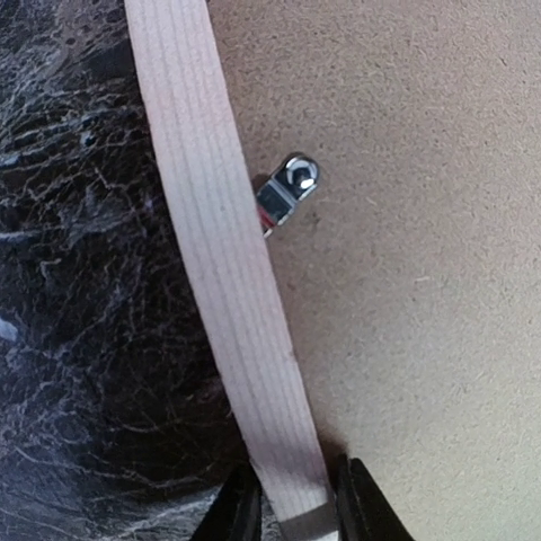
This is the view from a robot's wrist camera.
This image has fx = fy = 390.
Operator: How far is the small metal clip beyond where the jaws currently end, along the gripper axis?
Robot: 2.2cm
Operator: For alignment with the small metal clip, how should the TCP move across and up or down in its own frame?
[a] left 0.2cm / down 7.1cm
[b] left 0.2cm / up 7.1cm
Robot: b
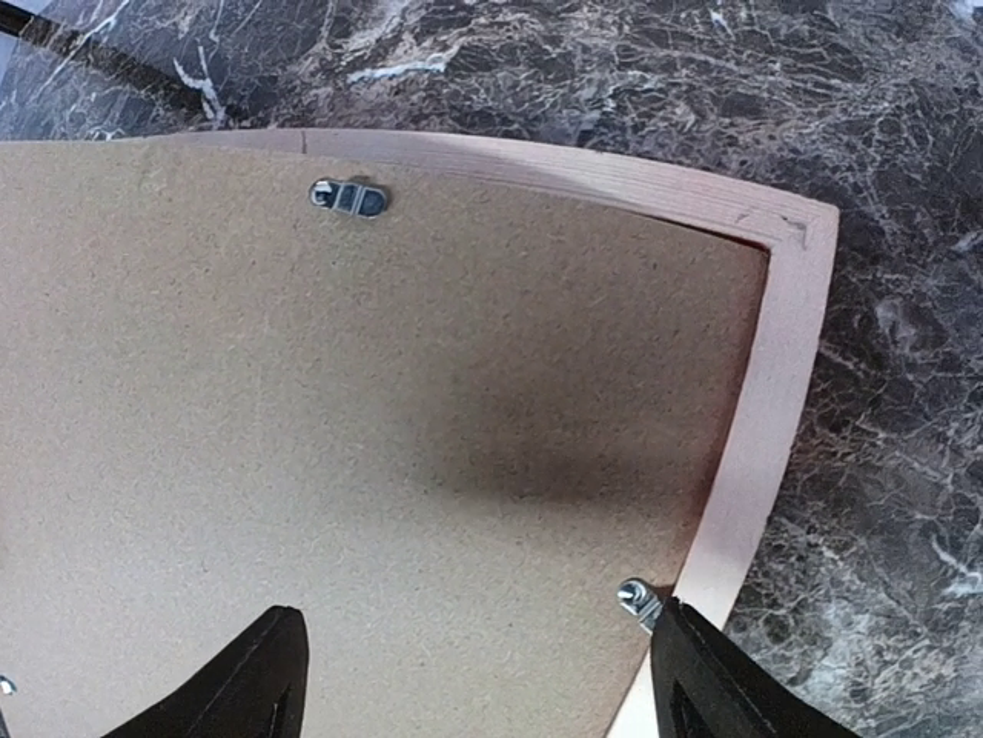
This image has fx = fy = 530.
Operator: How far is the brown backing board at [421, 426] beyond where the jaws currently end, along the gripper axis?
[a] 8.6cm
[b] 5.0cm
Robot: b
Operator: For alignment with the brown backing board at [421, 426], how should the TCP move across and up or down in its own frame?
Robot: Left 1.5cm / up 1.8cm
